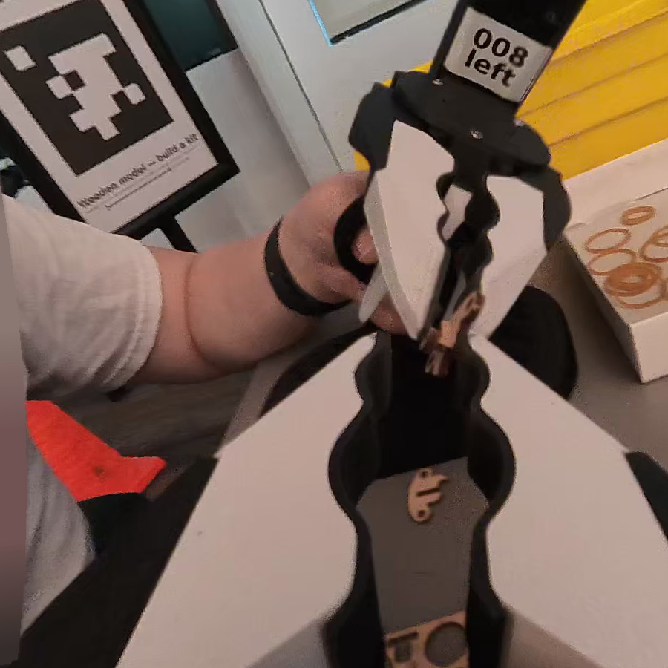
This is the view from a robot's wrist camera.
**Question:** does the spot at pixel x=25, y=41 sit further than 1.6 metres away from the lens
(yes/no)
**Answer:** no

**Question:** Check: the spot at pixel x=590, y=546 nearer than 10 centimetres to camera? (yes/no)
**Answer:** yes

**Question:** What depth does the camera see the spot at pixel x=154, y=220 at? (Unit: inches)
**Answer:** It's roughly 33.2 inches from the lens.

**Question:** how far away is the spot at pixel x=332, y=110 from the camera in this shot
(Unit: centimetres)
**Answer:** Somewhere near 282.7 centimetres.

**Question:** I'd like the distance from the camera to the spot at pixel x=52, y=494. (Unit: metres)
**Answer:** It's roughly 0.406 metres from the lens.

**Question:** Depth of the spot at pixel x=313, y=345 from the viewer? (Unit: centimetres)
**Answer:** Maybe 43.7 centimetres.

